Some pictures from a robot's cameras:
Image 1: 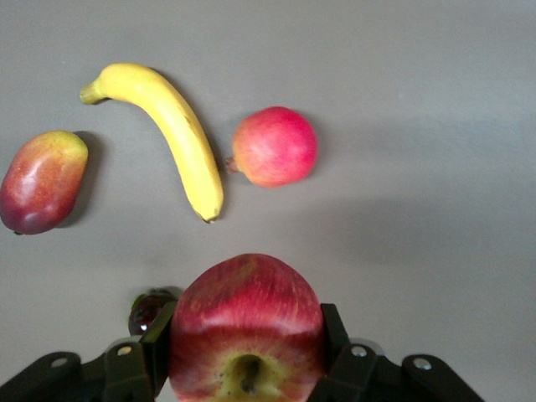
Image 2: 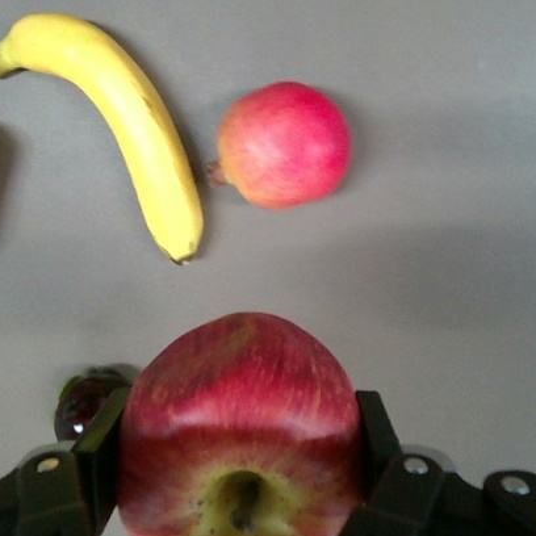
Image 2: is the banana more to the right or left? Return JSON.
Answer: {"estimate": "left"}
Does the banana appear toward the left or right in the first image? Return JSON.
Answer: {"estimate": "left"}
